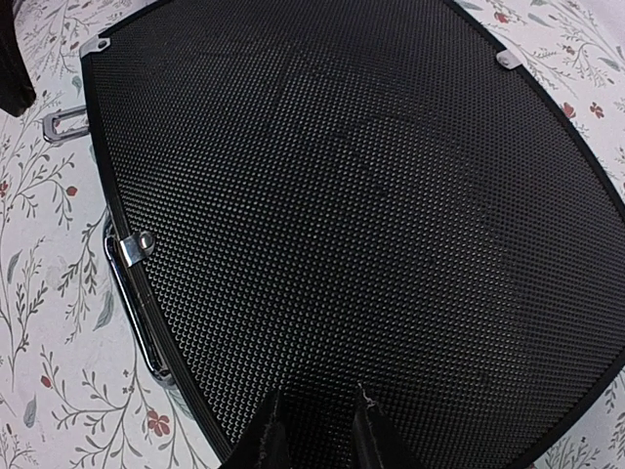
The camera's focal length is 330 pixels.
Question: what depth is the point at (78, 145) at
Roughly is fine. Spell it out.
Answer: twenty centimetres

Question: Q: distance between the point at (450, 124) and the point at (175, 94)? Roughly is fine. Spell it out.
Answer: twelve centimetres

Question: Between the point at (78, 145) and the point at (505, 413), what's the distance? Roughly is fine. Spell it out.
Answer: thirty centimetres

